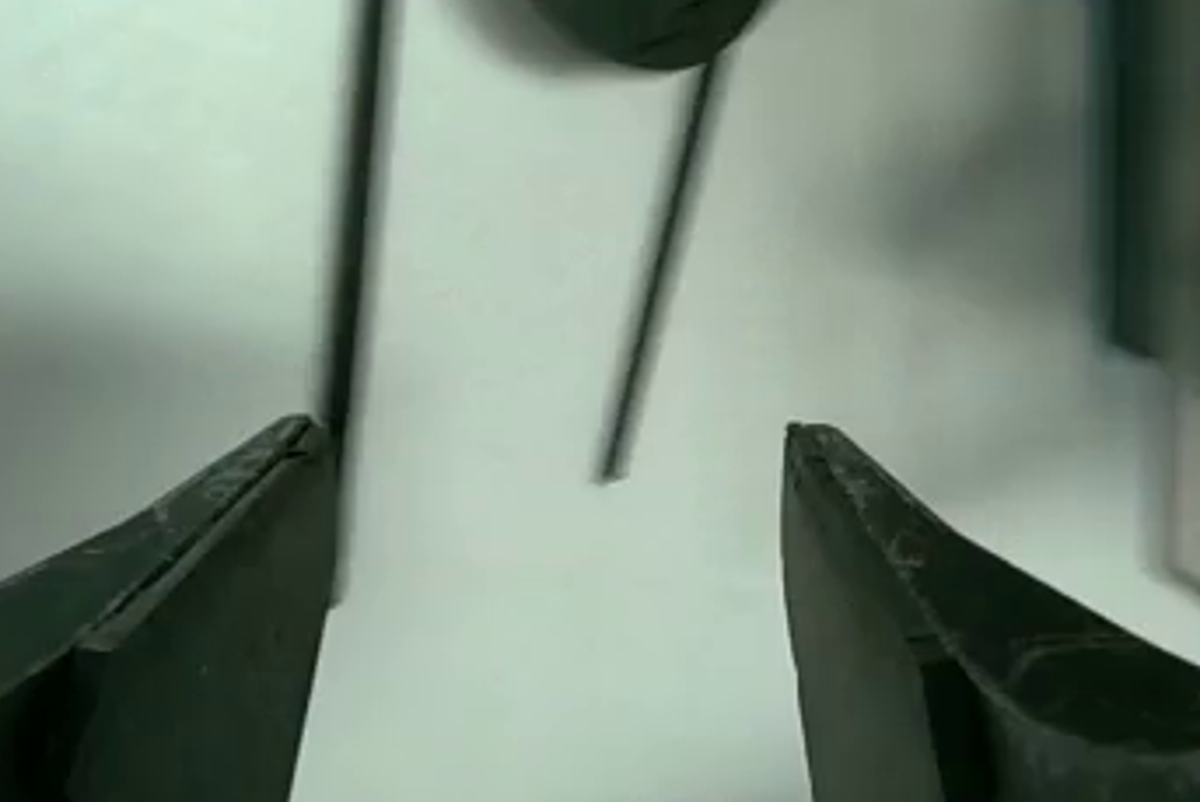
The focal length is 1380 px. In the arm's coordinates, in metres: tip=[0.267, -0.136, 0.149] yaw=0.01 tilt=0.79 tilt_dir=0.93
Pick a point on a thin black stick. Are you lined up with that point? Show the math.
Thin black stick: at (673, 215)
Where the gripper would land, going straight down: (213, 221)
Error right in the image ~ 0.100 m
Error up in the image ~ -0.010 m
Image right, in the arm's axes = (cos(yaw), sin(yaw)) = (cos(0.01), sin(0.01)) = (1.000, 0.010)
Image up, in the arm's axes = (-sin(yaw), cos(yaw)) = (-0.010, 1.000)
Move = error right * image right + error up * image up = 0.100 * (1.000, 0.010) + (-0.010) * (-0.010, 1.000) = (0.100, -0.009) m
New position = tip + move = (0.267, -0.136) + (0.100, -0.009) = (0.367, -0.145) m
Length of the move = sqrt(0.100**2 + (-0.009)**2) = 0.100 m
Lined up (within 0.02 m)? 0.100 >= 0.02, so no
